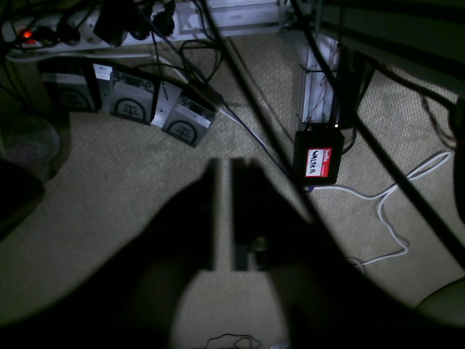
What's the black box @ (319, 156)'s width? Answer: 10.2cm
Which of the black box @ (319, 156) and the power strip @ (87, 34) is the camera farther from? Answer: the black box
